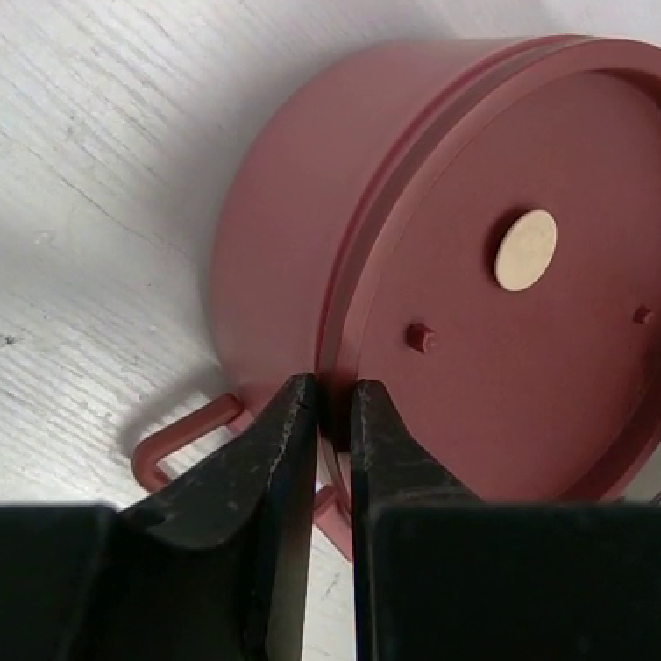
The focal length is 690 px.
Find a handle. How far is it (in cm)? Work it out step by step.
Position in the image: (218, 414)
Endpoints: (136, 479), (225, 395)
Size in the image = √((225 - 136)² + (479 - 395)²) = 122 px
Physical size ≈ 3.5 cm
Depth = focal length × physical size / size in the image = 690 × 3.5 / 122 = 19.8 cm
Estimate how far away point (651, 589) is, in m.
0.032
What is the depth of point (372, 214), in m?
0.135
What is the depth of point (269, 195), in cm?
17.3
